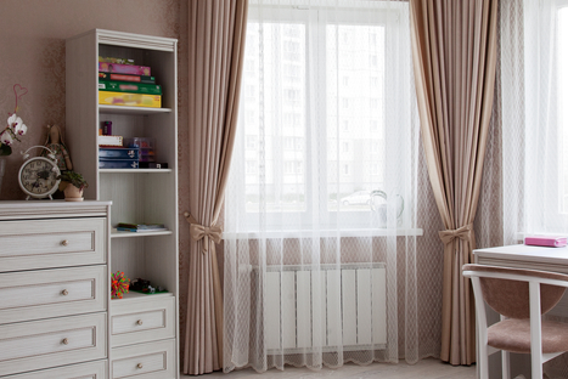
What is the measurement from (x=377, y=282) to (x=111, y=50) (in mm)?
2155

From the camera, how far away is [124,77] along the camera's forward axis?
152 inches

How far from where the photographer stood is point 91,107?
146 inches

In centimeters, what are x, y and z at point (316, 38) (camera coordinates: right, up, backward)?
(21, 96, -448)

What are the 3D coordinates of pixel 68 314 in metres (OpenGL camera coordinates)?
(-1.02, -0.59, -3.44)

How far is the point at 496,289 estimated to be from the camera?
10.5ft

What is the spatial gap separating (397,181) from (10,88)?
2.39 metres

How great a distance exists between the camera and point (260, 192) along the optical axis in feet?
14.5

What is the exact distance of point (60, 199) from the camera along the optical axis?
381cm

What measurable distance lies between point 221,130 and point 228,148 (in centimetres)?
12

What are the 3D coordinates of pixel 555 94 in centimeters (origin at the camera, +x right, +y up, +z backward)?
(157, 56, -414)

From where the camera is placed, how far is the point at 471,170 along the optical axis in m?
4.48

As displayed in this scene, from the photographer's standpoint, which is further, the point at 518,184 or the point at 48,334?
the point at 518,184

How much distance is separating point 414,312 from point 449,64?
159 centimetres

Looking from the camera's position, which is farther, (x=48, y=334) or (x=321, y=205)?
(x=321, y=205)

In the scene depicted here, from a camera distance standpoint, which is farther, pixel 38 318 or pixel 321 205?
pixel 321 205

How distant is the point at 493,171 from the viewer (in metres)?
4.53

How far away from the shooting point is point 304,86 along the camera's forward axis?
4486 millimetres

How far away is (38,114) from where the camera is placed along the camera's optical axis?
3835mm

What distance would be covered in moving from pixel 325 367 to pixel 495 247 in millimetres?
1273

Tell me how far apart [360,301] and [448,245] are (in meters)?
0.65
